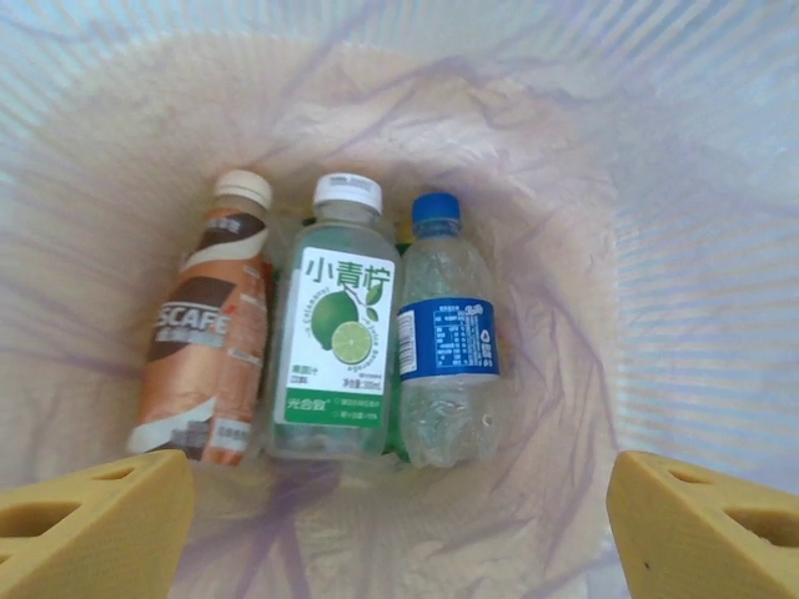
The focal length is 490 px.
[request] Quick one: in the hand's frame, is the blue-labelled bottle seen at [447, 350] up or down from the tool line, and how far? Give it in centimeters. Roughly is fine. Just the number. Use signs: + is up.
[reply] -7
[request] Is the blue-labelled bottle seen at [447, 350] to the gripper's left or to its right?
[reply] right
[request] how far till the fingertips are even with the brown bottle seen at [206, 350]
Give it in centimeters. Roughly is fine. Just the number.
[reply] 13
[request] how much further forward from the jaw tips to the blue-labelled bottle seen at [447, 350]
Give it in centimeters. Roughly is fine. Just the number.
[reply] 15
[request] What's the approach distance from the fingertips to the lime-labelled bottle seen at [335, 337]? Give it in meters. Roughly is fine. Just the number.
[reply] 0.16
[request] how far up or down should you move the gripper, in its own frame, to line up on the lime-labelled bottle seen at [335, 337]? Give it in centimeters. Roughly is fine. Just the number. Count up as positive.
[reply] -7
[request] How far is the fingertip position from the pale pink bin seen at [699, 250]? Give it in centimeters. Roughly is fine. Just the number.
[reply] 12
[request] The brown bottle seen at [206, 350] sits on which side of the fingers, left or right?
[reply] left
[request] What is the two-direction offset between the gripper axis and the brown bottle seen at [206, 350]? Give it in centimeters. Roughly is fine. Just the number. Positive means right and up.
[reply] -9, -6
